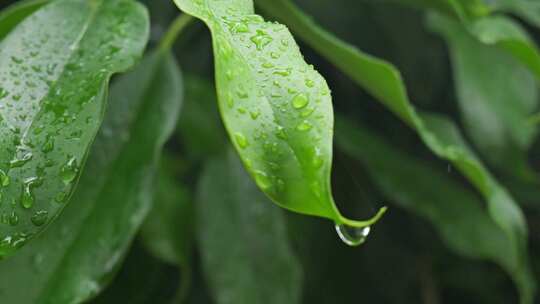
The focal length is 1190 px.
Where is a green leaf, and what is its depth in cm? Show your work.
Location: (492, 95)
Endpoints: (458, 23), (526, 177)
Span in the image = √((526 - 458)² + (177 - 23)²) = 168 px
Physical span ≈ 3.4 cm
Depth = focal length × physical span / span in the image = 1190 × 3.4 / 168 = 24.1 cm
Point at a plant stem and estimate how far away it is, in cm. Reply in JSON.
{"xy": [175, 31], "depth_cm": 22.4}
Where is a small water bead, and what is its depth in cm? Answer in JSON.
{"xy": [352, 234], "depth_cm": 18.6}
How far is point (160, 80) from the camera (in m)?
0.22
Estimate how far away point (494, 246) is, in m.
0.24
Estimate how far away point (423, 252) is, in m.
0.28
